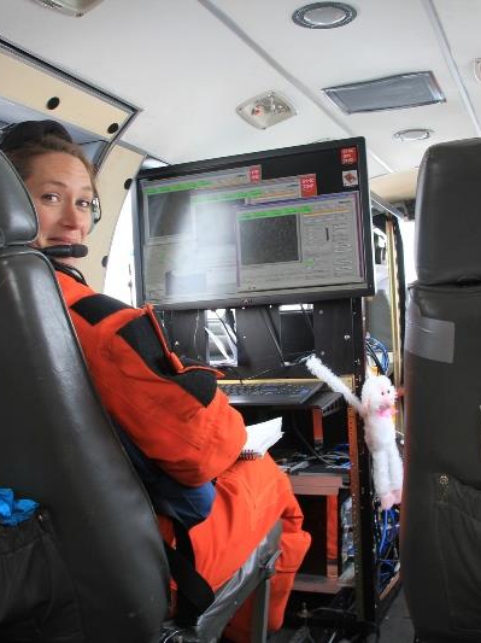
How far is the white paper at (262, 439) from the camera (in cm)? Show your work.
Edge pixels: (246, 433), (283, 433)
Physical span ≈ 11.5 cm
Span in pixels = 283 − 246 = 37 px
Focal length ≈ 680 px
Depth = focal length × physical span / span in pixels = 680 × 11.5 / 37 = 211.4 cm
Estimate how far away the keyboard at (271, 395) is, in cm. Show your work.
Edge pixels: (222, 388), (322, 387)
Physical span ≈ 37.4 cm
Span in pixels = √((322 − 222)² + (388 − 387)²) = 100 px
Depth = focal length × physical span / span in pixels = 680 × 37.4 / 100 = 254.3 cm
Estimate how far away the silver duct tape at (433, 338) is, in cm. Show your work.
Edge pixels: (410, 306), (452, 363)
Physical span ≈ 13.6 cm
Span in pixels = √((452 − 410)² + (363 − 306)²) = 71 px
Depth = focal length × physical span / span in pixels = 680 × 13.6 / 71 = 130.3 cm
